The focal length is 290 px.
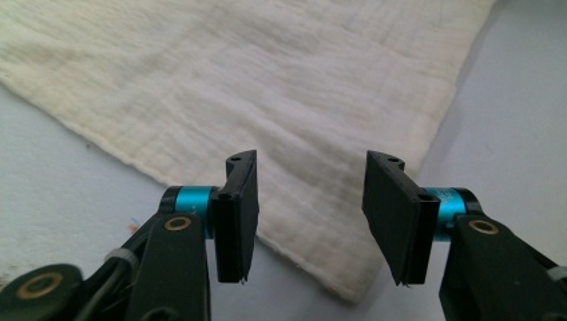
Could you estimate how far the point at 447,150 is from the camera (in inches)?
5.46

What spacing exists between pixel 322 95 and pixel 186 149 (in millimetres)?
74

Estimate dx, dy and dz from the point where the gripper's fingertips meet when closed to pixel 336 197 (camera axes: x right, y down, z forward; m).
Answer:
(0.013, 0.008, 0.012)

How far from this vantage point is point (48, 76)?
156mm

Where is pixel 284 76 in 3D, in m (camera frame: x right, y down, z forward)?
(0.000, -0.046, 0.160)

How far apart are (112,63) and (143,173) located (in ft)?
0.252

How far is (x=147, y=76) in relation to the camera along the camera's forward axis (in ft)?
0.516

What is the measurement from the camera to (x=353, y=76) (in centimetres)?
16.1

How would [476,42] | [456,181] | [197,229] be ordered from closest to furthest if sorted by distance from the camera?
[197,229] → [456,181] → [476,42]

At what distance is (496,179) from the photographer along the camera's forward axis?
13.2 cm

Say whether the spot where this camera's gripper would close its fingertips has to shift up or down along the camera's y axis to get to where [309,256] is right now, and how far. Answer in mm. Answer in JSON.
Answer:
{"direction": "down", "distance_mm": 30}

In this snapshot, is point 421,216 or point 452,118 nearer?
point 421,216

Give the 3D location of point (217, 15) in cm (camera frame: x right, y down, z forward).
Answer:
(-4.3, -9.3, 18.6)

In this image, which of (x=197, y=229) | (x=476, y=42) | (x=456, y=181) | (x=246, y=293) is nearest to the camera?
(x=197, y=229)

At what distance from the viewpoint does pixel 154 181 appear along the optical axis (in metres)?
0.127

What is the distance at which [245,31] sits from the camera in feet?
0.585

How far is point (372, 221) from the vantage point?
0.294 ft

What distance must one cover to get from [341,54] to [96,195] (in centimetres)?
14.5

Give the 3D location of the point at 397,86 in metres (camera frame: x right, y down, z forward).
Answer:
(0.062, -0.041, 0.158)

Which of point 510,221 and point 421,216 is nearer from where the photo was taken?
point 421,216

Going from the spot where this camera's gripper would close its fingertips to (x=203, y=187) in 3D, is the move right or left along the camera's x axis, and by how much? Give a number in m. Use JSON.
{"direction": "left", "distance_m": 0.032}

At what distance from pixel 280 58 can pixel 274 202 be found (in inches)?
3.48

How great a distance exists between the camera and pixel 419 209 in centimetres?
6.5

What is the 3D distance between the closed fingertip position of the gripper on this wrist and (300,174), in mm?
17

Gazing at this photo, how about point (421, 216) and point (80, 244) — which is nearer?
point (421, 216)

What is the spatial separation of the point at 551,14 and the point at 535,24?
19 millimetres

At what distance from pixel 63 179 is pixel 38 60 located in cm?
8.4
